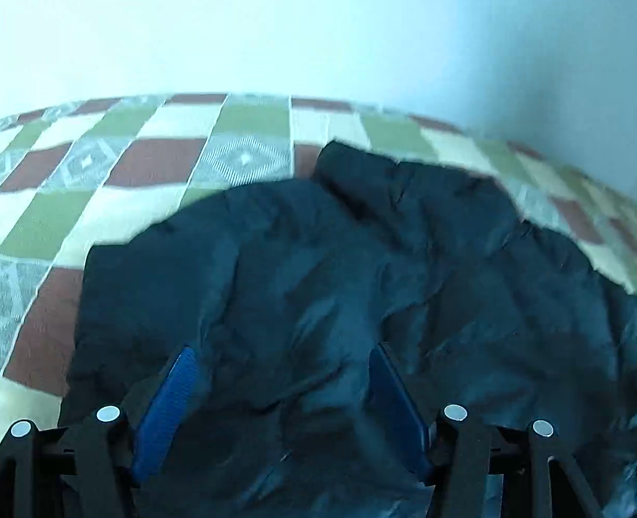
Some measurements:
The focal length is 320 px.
Tell me the distance from the viewpoint to the surface at x=248, y=511. I need it in cm. Tell me briefly.
Depth: 10.1 centimetres.
Please report the distance between the lens and the surface at x=552, y=295. I need it in cm. Tell me briefly.
The depth is 21.5 centimetres.
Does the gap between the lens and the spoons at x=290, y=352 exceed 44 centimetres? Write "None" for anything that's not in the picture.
None
